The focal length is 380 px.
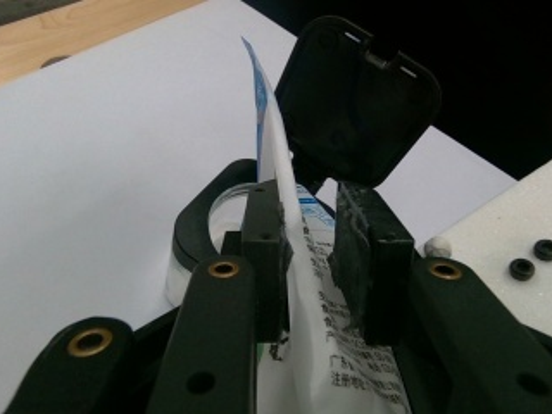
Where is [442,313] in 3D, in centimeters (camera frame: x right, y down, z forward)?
(2.8, 1.8, 6.4)

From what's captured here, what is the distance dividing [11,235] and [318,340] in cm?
22.8

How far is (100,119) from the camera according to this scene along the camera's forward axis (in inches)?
11.75

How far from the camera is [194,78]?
1.176 feet

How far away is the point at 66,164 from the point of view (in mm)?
267

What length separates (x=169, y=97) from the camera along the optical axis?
0.335 meters

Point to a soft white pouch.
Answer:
[304,259]

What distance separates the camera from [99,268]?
0.233 meters

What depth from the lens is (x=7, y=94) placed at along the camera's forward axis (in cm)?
28.6

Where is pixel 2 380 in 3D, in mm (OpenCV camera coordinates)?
(-139, 88, 188)

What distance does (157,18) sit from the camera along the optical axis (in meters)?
0.419

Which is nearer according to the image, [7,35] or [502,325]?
[502,325]

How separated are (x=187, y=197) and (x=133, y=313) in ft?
0.306

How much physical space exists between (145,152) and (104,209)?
60 millimetres

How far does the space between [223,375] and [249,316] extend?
1.3cm

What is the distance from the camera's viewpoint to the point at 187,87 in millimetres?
349

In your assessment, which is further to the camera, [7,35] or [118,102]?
[7,35]
